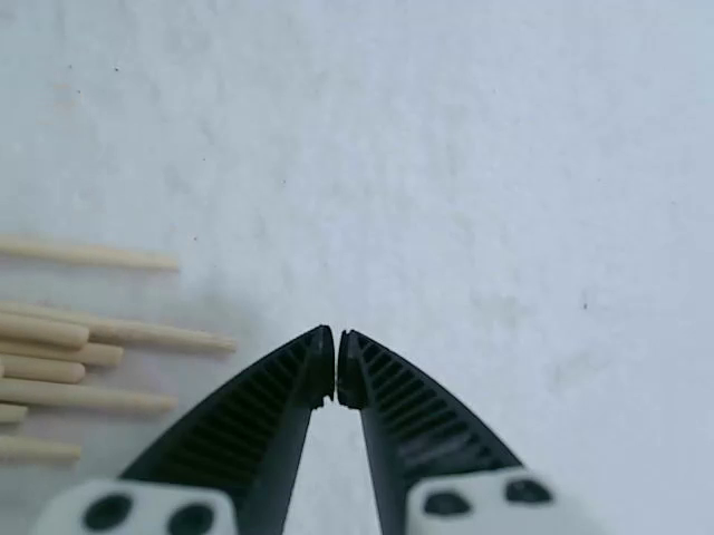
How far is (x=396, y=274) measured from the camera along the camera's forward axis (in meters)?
0.172

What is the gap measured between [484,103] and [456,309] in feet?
0.279

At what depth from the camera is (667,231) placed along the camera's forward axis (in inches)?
8.62

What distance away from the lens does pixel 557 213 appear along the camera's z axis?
201 millimetres

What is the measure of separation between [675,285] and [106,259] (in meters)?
0.217

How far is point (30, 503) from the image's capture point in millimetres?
125

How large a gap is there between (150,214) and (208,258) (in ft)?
0.068

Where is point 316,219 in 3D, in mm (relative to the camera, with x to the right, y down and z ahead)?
(-17, -16, 167)

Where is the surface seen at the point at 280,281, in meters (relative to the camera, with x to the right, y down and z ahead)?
(-0.027, 0.004, 0.158)

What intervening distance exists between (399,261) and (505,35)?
0.113 m

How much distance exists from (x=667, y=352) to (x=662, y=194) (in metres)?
0.069

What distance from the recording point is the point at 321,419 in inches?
6.10

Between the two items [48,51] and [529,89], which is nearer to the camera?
[48,51]

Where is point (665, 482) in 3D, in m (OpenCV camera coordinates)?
(0.114, 0.082, 0.193)

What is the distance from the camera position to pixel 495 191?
0.193m

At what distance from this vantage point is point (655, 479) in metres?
0.192

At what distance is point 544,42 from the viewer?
0.715 feet

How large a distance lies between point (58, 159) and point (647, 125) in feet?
0.765

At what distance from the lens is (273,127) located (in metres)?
0.169

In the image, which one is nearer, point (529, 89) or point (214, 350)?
point (214, 350)

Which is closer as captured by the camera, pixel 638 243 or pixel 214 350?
pixel 214 350
